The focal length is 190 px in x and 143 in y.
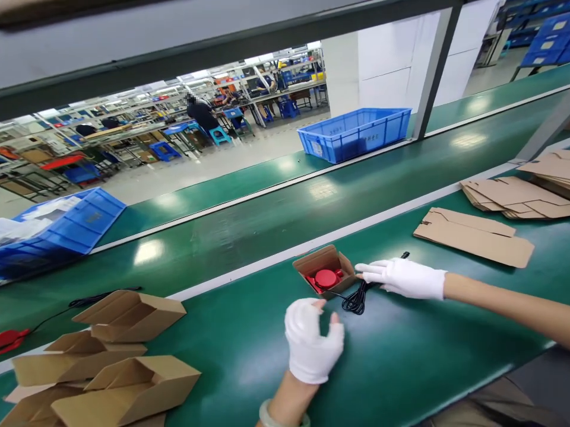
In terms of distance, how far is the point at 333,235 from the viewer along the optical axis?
0.538 m

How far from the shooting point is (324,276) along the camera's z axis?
37.7 centimetres

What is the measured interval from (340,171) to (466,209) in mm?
535

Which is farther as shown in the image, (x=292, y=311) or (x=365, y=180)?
(x=365, y=180)

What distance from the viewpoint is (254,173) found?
1.266m

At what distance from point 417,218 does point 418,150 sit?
2.210 feet

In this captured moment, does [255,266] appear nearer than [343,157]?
Yes

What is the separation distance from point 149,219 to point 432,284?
117.4 cm

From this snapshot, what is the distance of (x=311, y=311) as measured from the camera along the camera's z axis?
27.8 cm

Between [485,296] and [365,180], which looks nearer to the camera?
[485,296]

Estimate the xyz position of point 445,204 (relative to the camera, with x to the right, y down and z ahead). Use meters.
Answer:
(0.470, -0.034, 0.501)

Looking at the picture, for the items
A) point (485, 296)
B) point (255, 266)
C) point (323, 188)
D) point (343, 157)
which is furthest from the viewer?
point (343, 157)

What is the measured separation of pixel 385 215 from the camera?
1.754 ft

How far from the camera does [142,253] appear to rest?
78.4cm

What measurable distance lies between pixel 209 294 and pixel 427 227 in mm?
617

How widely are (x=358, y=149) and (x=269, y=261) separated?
0.799 m

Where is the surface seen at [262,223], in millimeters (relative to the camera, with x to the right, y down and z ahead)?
(-77, 50, 689)

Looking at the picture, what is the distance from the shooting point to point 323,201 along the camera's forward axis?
713 mm

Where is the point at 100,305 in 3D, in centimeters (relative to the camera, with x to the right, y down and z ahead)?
(-36.0, 24.3, 40.2)

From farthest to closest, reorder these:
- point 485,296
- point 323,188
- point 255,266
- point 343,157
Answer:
point 343,157 → point 323,188 → point 255,266 → point 485,296

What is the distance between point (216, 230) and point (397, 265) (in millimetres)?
626

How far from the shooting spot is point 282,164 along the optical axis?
47.58 inches

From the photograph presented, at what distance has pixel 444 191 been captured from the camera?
55.2 centimetres
